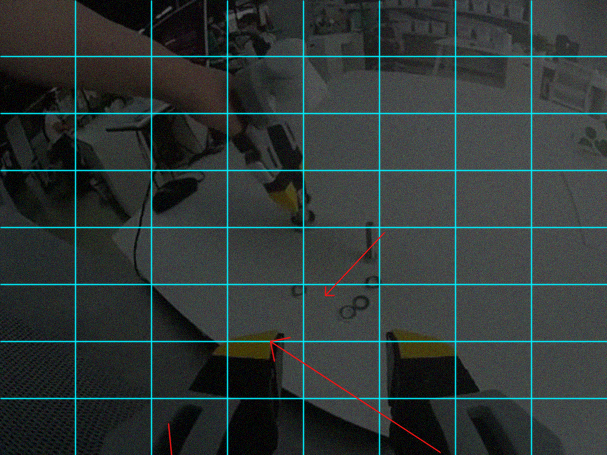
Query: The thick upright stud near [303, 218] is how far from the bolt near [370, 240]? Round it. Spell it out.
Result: Eleven centimetres.
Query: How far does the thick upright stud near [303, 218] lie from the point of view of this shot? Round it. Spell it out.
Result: Thirty-six centimetres.
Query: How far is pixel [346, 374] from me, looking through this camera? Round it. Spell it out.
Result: Twenty-two centimetres.
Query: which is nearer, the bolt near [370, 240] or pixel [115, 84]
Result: Pixel [115, 84].
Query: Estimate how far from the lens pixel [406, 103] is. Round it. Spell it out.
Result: Sixty-six centimetres.
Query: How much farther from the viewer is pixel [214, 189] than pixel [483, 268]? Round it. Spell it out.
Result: Twenty-four centimetres.
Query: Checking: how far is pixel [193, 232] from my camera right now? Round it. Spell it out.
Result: Forty-two centimetres.
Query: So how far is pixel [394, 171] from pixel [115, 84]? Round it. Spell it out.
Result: Forty-three centimetres.
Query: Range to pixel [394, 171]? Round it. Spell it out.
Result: Forty-three centimetres.
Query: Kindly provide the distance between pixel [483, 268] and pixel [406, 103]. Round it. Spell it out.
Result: Fifty-seven centimetres.
